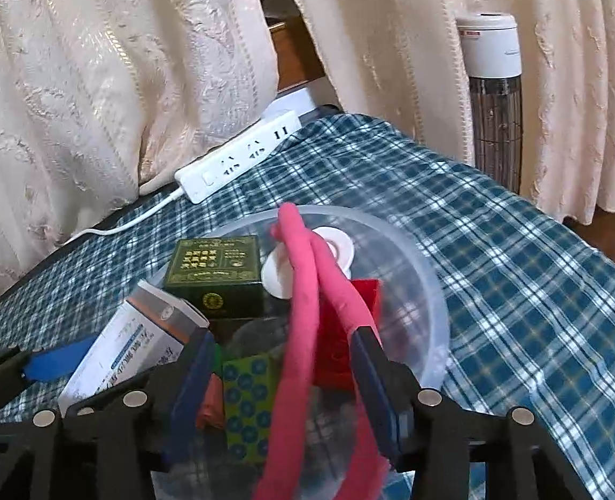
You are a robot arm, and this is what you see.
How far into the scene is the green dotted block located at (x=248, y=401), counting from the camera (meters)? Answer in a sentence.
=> Measured from the camera, the green dotted block located at (x=248, y=401) is 0.160 m away.
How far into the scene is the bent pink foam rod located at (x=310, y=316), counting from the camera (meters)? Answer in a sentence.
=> Measured from the camera, the bent pink foam rod located at (x=310, y=316) is 0.166 m away.
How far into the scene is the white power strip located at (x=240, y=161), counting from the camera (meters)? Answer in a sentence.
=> Measured from the camera, the white power strip located at (x=240, y=161) is 0.416 m away.
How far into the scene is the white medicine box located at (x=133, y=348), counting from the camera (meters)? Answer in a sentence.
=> Measured from the camera, the white medicine box located at (x=133, y=348) is 0.143 m away.
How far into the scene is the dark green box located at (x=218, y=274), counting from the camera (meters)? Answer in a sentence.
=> Measured from the camera, the dark green box located at (x=218, y=274) is 0.207 m away.
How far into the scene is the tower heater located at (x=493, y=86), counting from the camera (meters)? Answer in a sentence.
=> Measured from the camera, the tower heater located at (x=493, y=86) is 0.417 m away.
